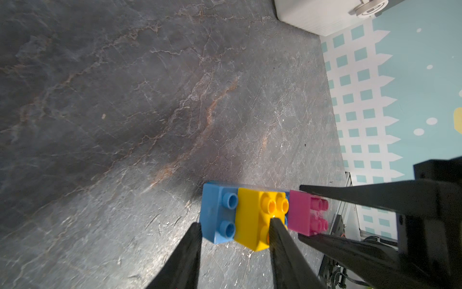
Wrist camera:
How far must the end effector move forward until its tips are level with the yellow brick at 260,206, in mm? About 9 mm.
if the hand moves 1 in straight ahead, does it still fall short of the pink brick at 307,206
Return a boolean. True
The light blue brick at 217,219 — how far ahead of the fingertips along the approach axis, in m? About 0.005 m.
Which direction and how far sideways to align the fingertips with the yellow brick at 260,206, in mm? Right: 17 mm.
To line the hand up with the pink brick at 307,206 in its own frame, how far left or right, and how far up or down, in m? Right: 0.063 m / down: 0.021 m.
